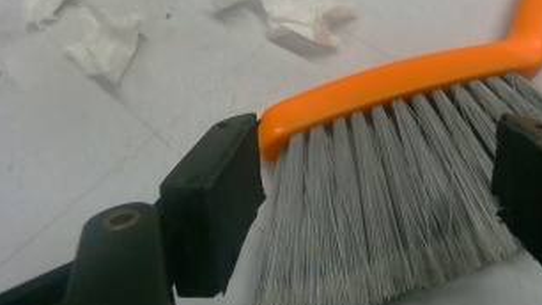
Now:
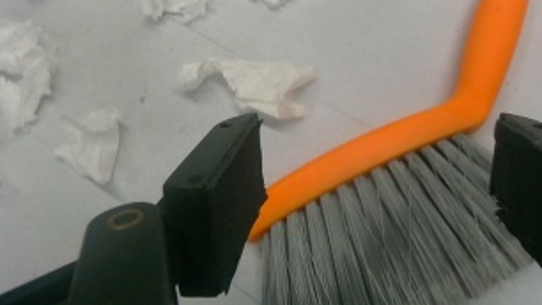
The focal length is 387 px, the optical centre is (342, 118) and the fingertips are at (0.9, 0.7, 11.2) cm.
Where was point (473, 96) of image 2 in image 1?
[530, 40]
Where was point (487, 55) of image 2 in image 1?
out of view
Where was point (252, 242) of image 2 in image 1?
[267, 159]
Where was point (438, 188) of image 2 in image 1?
[489, 125]
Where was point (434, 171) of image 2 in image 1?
[486, 106]
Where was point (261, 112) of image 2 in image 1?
[294, 34]
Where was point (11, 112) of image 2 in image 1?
[29, 8]
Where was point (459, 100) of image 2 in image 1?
[513, 43]
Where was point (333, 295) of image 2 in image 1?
[356, 218]
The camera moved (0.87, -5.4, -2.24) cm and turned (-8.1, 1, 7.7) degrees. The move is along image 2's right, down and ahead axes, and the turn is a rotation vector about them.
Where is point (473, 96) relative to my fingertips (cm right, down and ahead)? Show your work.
Match in image 1: (530, 40)
Lens distortion: small
Without the rotation = (530, 40) rotated by (8.1, -1, -7.7) degrees = (514, -43)
Parallax in y = -43 - 96 = -139 px
Pixels from centre = -43 - 118 = -161 px
Depth = (focal length * move down - pixels from centre * move ahead) / parallax = (387 * (-5.4) - (-161) * (-2.24)) / (-139) = (-2089.8 - 360.64) / (-139) = -2450.44 / (-139) = 17.6 cm
Right of the camera = (x - centre x) * depth / focal length = (473 - 342) * 17.6 / 387 = 6.0 cm
Down from the camera = (y - centre y) * depth / focal length = (96 - 118) * 17.6 / 387 = -1.0 cm
From the fingertips = (right, down, depth) - fingertips = (6.0, -1.0, 17.6) - (0.9, 0.7, 11.2) = (5.1, -1.7, 6.4) cm
Between the fingers? no
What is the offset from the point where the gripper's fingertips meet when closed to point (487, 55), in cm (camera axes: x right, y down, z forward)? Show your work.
Match in image 1: out of view, so can't triangulate
Depth ~ 18.4 cm
Right of the camera = (x - centre x) * depth / focal length = (487 - 342) * 18.4 / 387 = 6.9 cm
Down from the camera = (y - centre y) * depth / focal length = (55 - 118) * 18.4 / 387 = -3.0 cm
From the fingertips = (right, down, depth) - fingertips = (6.9, -3.0, 18.4) - (0.9, 0.7, 11.2) = (6.0, -3.7, 7.2) cm
Between the fingers? no
